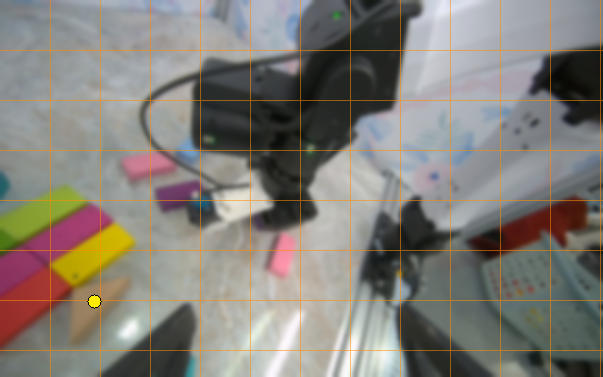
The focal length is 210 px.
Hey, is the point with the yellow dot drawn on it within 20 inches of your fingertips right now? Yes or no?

yes

